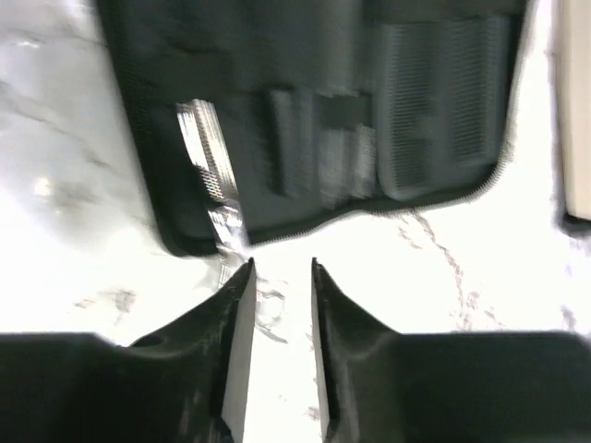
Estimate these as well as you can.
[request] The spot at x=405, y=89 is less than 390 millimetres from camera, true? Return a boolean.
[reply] true
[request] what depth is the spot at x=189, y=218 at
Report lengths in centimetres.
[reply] 17.6
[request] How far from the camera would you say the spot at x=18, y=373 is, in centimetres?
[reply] 3.2
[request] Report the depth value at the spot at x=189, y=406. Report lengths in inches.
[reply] 2.3
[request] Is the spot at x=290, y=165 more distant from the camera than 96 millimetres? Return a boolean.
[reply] true
